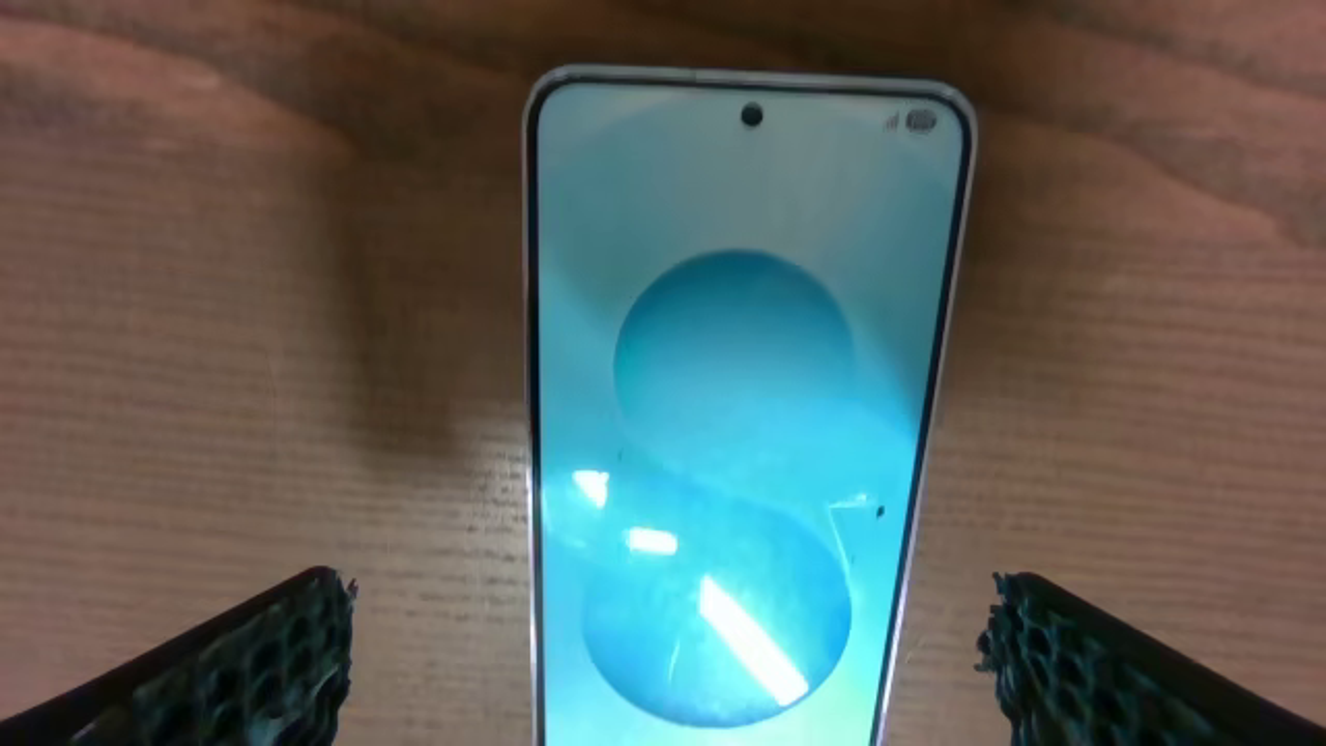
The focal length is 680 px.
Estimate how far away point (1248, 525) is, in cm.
13.2
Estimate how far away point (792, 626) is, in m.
0.126
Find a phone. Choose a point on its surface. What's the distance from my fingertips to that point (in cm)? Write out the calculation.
Where the fingertips would meet: at (661, 612), depth ≈ 9.5 cm
Phone: at (748, 195), depth ≈ 10.4 cm
Forward = object depth − fingertip depth = 10.4 − 9.5 = 0.9 cm
Right of the fingertips ≈ 1.3 cm
Down from the fingertips ≈ -6.1 cm
Distance = √(forward² + right² + down²) = √(0.9² + 1.3² + (-6.1)²) = 6.3 cm
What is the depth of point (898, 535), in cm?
12.2
